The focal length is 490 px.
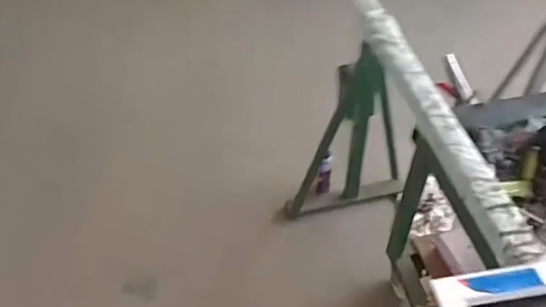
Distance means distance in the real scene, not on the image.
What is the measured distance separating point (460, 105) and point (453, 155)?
13.25 inches

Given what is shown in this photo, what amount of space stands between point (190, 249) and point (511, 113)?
87.6cm

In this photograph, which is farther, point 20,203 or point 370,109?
point 370,109

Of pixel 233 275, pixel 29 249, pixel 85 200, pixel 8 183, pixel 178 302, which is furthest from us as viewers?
pixel 233 275

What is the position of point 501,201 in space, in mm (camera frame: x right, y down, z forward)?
(408, 85, 884)

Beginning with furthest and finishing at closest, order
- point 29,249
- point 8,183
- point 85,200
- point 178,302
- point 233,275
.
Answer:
1. point 233,275
2. point 178,302
3. point 85,200
4. point 29,249
5. point 8,183

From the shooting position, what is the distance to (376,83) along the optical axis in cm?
152.0

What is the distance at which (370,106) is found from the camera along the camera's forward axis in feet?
5.220

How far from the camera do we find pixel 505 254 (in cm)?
83.8

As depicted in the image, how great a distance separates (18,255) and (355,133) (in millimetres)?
1249

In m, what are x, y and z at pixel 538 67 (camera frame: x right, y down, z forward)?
(1.099, -0.353, 2.045)

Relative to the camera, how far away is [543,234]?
103.2 cm

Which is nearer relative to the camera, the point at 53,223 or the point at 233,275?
the point at 53,223

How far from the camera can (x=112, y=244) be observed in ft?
2.541

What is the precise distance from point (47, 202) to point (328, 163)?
4.561 ft

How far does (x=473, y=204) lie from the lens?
2.994 feet

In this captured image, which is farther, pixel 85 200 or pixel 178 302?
pixel 178 302

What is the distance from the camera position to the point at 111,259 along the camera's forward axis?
2.511ft

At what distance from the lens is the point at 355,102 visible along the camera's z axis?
5.128ft

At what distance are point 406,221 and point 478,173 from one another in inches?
18.86

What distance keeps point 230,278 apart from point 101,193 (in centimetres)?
38.5

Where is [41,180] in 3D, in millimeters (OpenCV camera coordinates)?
(-283, 33, 604)

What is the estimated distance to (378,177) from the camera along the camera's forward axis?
6.248ft
